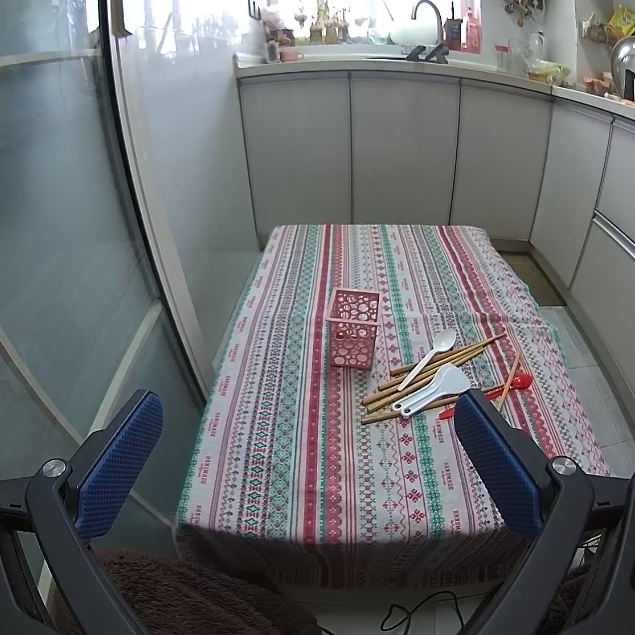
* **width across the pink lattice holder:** 7 centimeters
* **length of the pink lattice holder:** 12 centimeters
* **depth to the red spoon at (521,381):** 48 centimeters
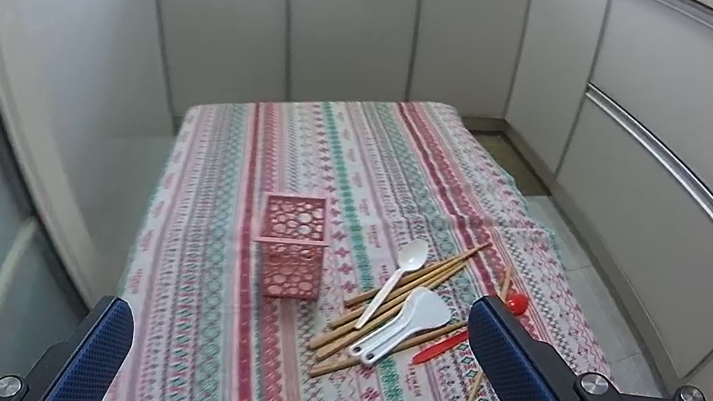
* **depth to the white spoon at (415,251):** 51 centimeters
